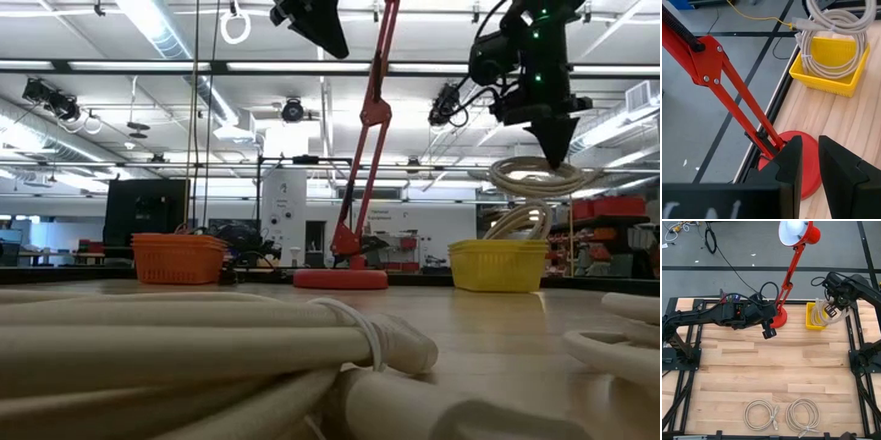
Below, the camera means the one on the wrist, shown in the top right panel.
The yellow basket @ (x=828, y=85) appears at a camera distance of 0.416m.
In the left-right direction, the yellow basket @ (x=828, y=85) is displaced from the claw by 0.063m right.
